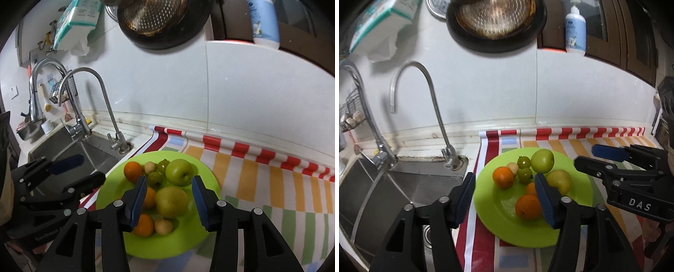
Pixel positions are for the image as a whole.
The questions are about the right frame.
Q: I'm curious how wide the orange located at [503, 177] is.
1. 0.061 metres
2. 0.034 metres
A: 2
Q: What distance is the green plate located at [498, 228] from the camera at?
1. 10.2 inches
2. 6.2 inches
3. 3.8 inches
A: 2
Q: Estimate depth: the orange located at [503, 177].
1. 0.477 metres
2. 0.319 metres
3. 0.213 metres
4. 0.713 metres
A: 3
